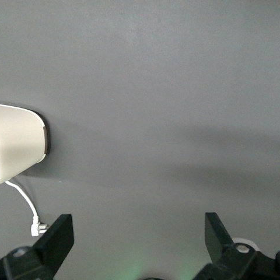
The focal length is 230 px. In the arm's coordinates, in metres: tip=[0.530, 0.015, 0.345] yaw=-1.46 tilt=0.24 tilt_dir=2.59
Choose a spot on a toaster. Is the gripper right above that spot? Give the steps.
Toaster: at (1, 143)
Where the gripper would land: (173, 127)
Gap right in the picture ≈ -0.303 m
Gap up in the picture ≈ -0.003 m
Picture right, in the arm's axes = (cos(yaw), sin(yaw)) = (cos(-1.46), sin(-1.46)) = (0.111, -0.994)
Picture up, in the arm's axes = (-sin(yaw), cos(yaw)) = (0.994, 0.111)
Move = gap right × picture right + gap up × picture up = -0.303 × (0.111, -0.994) + (-0.003) × (0.994, 0.111) = (-0.037, 0.301) m
Goal = tip + move = (0.530, 0.015) + (-0.037, 0.301) = (0.493, 0.316) m
Distance to move = √((-0.037)² + 0.301²) = 0.303 m
Lined up (within 0.02 m)? 0.303 ≥ 0.02, so no
